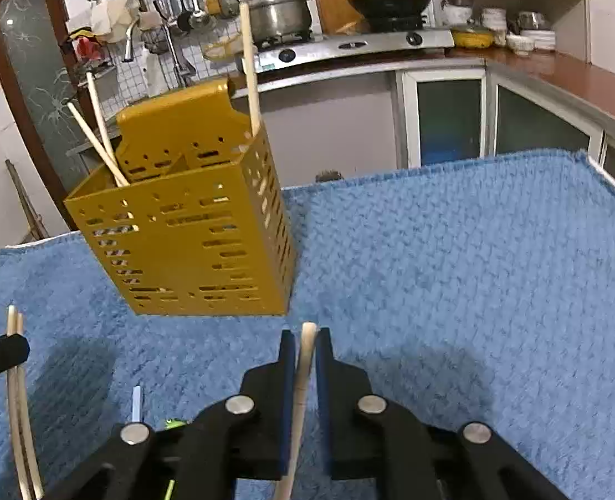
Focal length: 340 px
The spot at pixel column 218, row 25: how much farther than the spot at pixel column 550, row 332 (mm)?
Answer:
1061
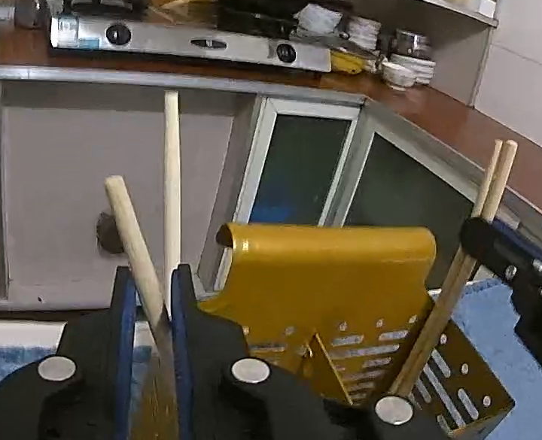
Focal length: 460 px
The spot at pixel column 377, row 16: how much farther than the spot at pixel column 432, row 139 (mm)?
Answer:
654
